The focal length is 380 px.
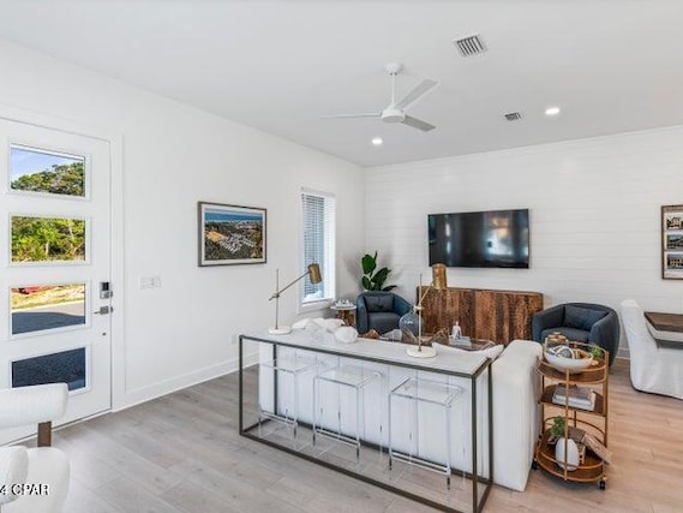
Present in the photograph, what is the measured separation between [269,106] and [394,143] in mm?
2035

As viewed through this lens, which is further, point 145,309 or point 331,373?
point 145,309

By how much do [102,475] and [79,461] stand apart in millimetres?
289

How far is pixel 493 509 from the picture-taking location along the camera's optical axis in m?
2.08

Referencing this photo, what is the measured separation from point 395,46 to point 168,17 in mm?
1581

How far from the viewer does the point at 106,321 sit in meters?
3.37

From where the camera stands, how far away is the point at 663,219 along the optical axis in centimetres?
462

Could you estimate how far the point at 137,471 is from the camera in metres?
2.49

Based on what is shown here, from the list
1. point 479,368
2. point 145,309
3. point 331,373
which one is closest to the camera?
point 479,368

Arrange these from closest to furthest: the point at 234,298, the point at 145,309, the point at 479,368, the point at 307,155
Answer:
the point at 479,368 < the point at 145,309 < the point at 234,298 < the point at 307,155

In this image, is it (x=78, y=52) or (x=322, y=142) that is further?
(x=322, y=142)

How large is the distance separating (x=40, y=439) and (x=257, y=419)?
171 centimetres

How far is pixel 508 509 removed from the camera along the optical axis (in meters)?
2.08

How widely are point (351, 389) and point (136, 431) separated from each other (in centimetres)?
178

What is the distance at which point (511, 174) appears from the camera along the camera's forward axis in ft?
18.4

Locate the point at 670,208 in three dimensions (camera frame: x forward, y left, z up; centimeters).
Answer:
(458, -405, 59)

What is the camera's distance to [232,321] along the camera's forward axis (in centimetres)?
452

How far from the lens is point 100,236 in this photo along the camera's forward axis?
3.33 metres

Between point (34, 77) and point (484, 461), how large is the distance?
13.9 feet

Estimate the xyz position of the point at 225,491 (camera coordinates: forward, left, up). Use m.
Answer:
(2.28, 0.70, -1.42)

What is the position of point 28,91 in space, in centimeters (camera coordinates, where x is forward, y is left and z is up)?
(292, 241, 126)

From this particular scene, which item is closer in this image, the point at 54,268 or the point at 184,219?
the point at 54,268

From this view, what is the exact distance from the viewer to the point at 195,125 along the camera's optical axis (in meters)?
4.08
